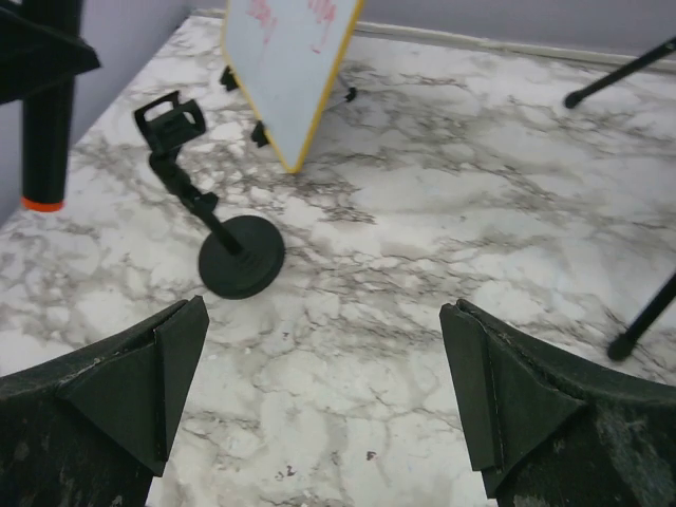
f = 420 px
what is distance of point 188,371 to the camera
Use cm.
13.3 centimetres

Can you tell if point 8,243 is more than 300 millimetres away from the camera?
yes

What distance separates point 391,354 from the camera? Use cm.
42.9 centimetres

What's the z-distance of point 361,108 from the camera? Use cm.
60.3 centimetres

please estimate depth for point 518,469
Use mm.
90 millimetres

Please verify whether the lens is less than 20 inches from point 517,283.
yes

